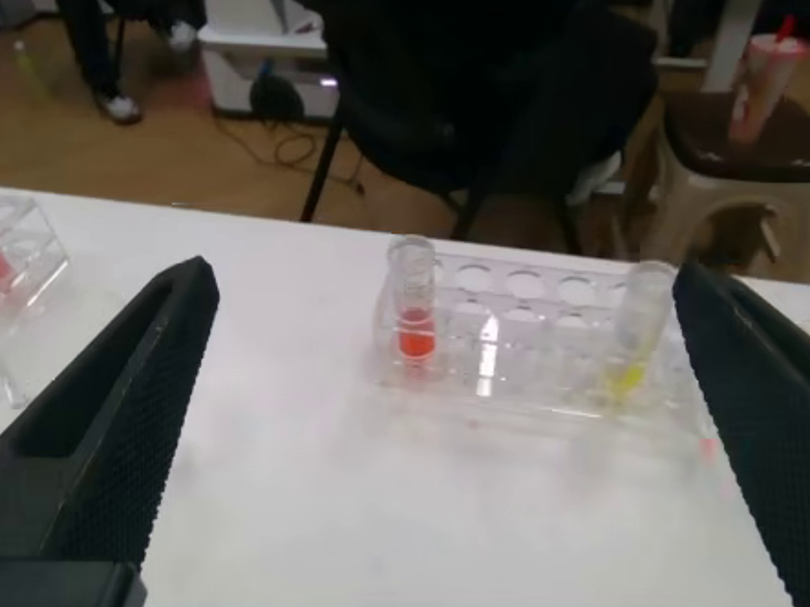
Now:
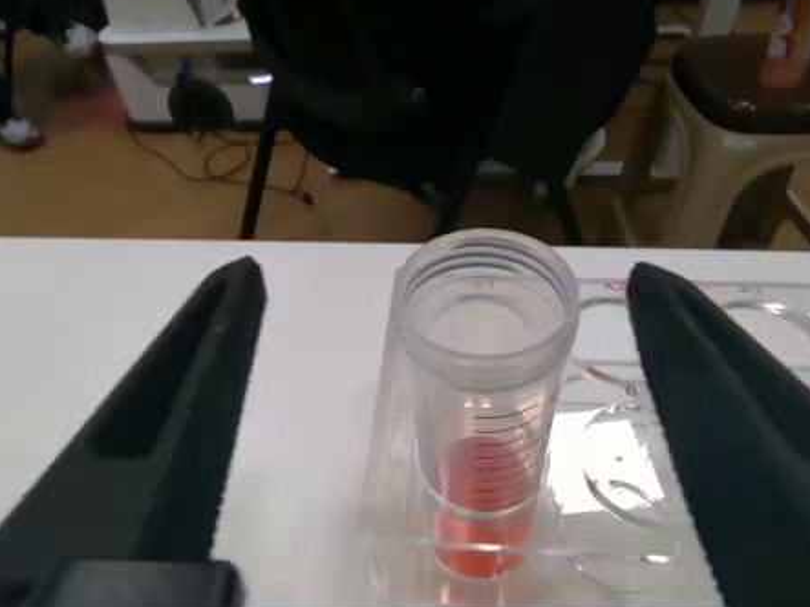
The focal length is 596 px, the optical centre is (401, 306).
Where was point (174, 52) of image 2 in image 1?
[260, 53]
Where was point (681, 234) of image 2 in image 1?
[650, 251]
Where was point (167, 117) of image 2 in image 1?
[247, 107]
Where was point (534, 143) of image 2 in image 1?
[533, 171]
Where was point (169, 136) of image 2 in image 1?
[246, 123]
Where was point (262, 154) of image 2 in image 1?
[328, 148]
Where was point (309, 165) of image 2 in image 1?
[364, 161]
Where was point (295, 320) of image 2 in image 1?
[349, 272]
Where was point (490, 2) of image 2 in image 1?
[507, 68]
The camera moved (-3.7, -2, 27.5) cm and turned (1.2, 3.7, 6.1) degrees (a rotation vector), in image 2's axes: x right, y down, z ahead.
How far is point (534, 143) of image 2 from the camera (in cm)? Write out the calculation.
In image 1: (533, 171)
Lens distortion: small
Corrected for the turn = (533, 171) rotated by (-1.2, -3.7, -6.1) degrees = (479, 174)
Shift in x = 479 - 534 = -55 px
Pixels from centre = 479 - 401 = 78 px
Depth = (focal length * move right - pixels from centre * move ahead) / shift = (596 * (-3.7) - 78 * 27.5) / (-55) = (-2205.2 - 2145) / (-55) = -4350.2 / (-55) = 79.1 cm
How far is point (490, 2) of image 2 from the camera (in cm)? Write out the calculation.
In image 1: (507, 68)
Lens distortion: small
Corrected for the turn = (507, 68) rotated by (-1.2, -3.7, -6.1) degrees = (442, 76)
Shift in y = 76 - 2 = 74 px
Pixels from centre = 76 - 306 = -230 px
Depth = (focal length * move down - pixels from centre * move ahead) / shift = (596 * (-2) - (-230) * 27.5) / 74 = (-1192 - (-6325)) / 74 = 5133 / 74 = 69.4 cm
